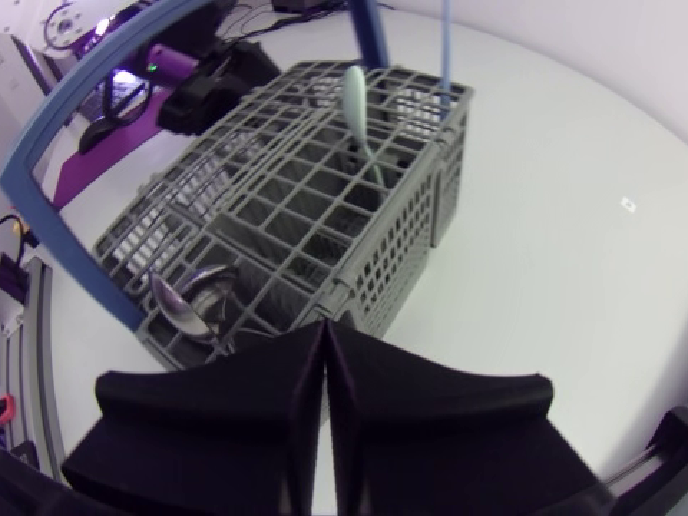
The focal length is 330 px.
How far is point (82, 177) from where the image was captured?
0.468m

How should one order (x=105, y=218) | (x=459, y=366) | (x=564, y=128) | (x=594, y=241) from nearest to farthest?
1. (x=459, y=366)
2. (x=594, y=241)
3. (x=564, y=128)
4. (x=105, y=218)

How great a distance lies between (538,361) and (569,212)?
0.147 metres

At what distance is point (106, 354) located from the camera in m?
0.251

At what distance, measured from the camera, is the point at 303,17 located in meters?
0.691

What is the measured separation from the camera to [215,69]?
0.230 meters

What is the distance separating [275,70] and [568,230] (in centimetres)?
31.2

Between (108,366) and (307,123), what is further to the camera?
(108,366)

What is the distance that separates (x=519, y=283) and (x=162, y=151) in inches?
19.77

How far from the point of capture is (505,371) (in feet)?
0.634

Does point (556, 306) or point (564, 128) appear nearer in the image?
point (556, 306)

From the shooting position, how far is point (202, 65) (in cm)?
21.2

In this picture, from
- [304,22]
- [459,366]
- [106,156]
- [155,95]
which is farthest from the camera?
[304,22]

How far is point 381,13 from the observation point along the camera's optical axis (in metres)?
0.633

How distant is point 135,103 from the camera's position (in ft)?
1.996

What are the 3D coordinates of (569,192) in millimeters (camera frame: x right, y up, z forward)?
(223, 61, 260)

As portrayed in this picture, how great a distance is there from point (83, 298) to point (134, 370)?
0.475ft

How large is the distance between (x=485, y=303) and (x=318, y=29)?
2.348 ft

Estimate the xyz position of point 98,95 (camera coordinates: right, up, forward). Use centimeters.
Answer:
(-83.0, 54.3, 76.7)

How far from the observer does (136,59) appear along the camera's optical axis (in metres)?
0.196

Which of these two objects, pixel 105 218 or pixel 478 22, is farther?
pixel 478 22

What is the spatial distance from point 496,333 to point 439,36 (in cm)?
56.1

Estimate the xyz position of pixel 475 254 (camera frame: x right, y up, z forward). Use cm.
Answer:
(10.5, 0.2, 24.7)
